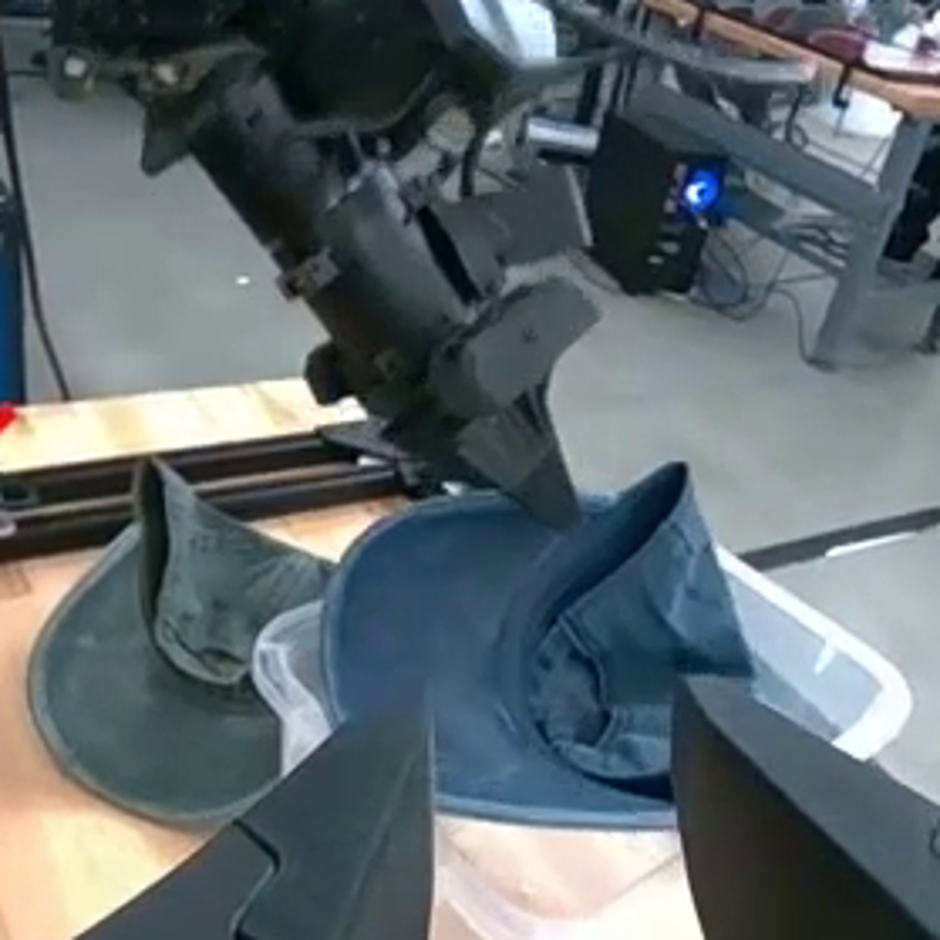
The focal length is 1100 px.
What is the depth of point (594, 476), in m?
2.686
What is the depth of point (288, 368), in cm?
283.2
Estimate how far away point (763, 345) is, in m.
3.621
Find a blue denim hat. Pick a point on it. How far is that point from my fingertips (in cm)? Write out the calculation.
Where the fingertips would meet: pixel (578, 737), depth ~ 10.9 cm
Blue denim hat: pixel (493, 611), depth ~ 45.8 cm
Ahead = object depth - fingertip depth = 45.8 - 10.9 = 34.9 cm
Right of the fingertips ~ -0.1 cm
Down from the fingertips ~ 0.7 cm
Distance = sqrt(ahead**2 + right**2 + down**2) = sqrt(34.9**2 + (-0.1)**2 + 0.7**2) = 34.9 cm
